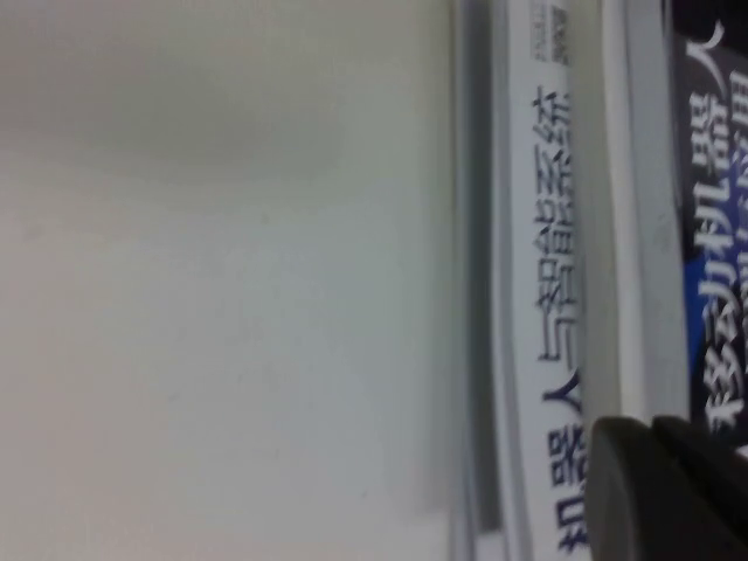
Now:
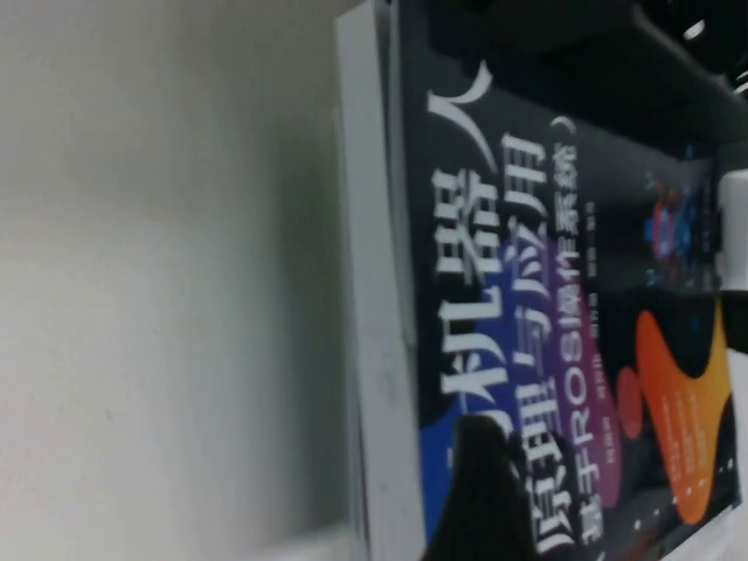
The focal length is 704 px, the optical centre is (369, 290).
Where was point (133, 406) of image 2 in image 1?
[283, 218]
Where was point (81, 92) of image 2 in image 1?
out of view
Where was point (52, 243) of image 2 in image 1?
[223, 81]
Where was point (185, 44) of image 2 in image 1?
out of view
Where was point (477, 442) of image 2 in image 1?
on the gripper
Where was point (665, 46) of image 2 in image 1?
out of view
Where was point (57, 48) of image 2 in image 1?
out of view
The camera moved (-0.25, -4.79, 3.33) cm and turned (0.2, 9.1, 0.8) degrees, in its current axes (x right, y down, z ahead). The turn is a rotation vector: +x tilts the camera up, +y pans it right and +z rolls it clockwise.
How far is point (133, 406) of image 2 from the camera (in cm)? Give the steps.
Match in image 1: (283, 218)
Lens distortion: small
With the camera's turn undone = (283, 218) rotated by (-0.2, -9.1, -0.8) degrees = (165, 220)
Shift in y = 220 - 406 = -186 px
Pixels from centre = 220 - 290 = -70 px
Depth = (focal length * move down - pixels from centre * move ahead) / shift = (704 * (-4.79) - (-70) * 3.33) / (-186) = (-3372.16 - (-233.1)) / (-186) = -3139.06 / (-186) = 16.9 cm
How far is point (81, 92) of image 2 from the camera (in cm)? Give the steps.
Match in image 1: out of view, so can't triangulate
Estimated depth ~ 17.2 cm
